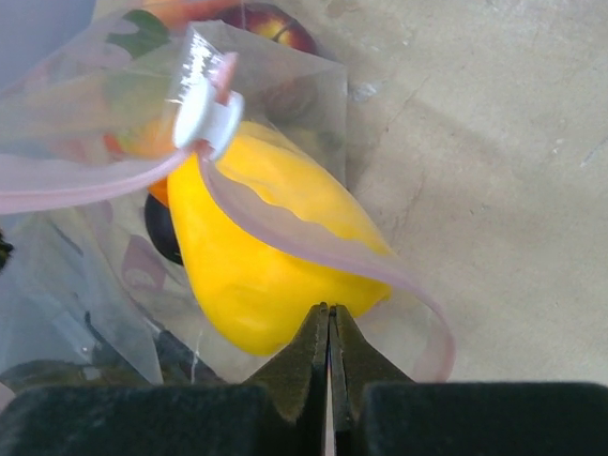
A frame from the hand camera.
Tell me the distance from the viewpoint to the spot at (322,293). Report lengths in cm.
It's about 16.3 cm away.
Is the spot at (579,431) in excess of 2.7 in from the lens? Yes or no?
no
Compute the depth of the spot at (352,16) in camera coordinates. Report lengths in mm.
I'd say 308 mm.
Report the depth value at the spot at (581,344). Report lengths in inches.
Roughly 9.1 in from the viewpoint.
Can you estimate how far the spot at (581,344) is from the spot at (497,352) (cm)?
They're about 4.4 cm apart.
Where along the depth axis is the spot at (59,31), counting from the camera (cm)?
Roughly 48.6 cm from the viewpoint.
